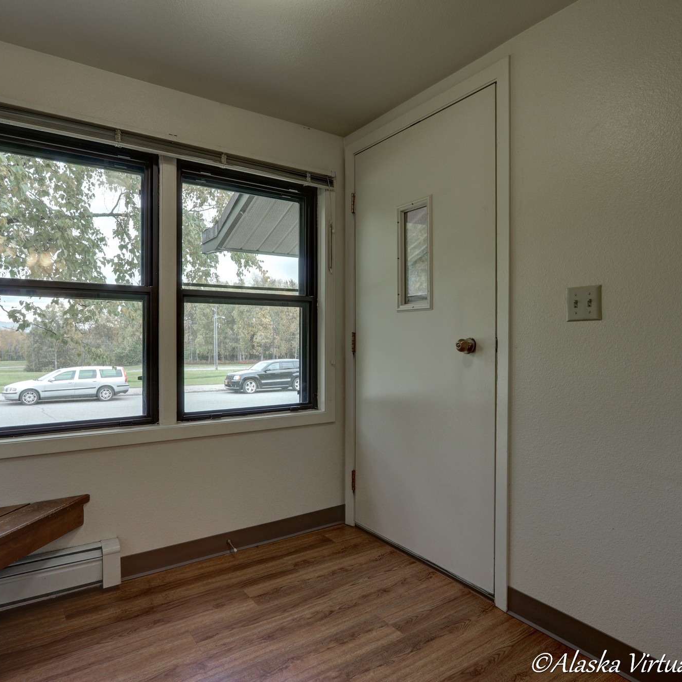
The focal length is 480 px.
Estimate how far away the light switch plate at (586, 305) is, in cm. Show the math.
Opposite edges: (584, 286), (584, 320)
Real size ≈ 12.2 cm
Apparent size = 320 - 286 = 34 px
Depth = focal length * real size / apparent size = 480 * 12.2 / 34 = 172.2 cm
